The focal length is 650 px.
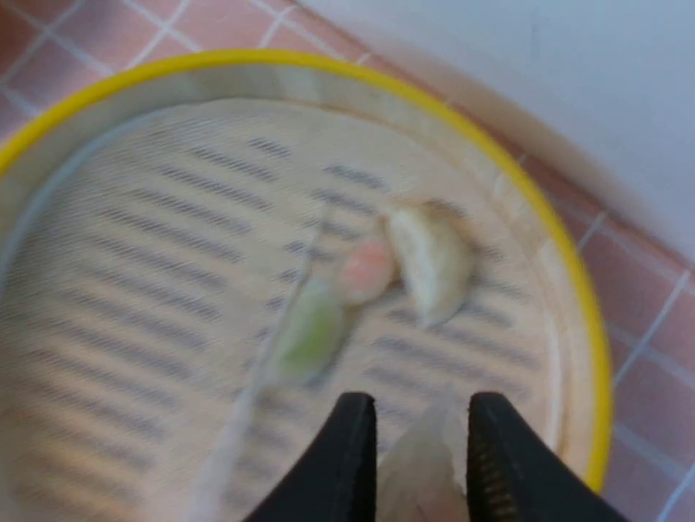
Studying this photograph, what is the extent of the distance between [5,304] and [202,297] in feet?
0.278

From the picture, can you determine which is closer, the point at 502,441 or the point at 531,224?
the point at 502,441

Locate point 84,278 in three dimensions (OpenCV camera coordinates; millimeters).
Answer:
(-117, 8, 303)

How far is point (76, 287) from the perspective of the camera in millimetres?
302

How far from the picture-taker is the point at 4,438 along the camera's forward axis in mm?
286

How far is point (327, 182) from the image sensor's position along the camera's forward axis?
0.302 m

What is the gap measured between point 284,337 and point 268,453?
0.163 feet

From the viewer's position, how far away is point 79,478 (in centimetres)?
28.4

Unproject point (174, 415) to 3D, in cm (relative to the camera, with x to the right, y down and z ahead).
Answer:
(-7.5, 6.7, 29.0)

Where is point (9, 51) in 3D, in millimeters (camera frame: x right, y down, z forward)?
(-166, -103, 336)

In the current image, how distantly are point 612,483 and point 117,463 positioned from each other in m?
0.216

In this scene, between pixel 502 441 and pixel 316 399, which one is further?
pixel 316 399

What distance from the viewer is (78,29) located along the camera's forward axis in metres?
0.336

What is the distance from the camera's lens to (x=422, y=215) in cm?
28.3

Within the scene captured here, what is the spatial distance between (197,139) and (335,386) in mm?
131

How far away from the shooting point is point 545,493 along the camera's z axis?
0.077 m

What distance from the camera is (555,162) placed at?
0.315m

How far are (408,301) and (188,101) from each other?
0.137 m

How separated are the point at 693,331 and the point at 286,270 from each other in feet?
0.624

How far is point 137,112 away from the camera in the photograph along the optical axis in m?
0.307
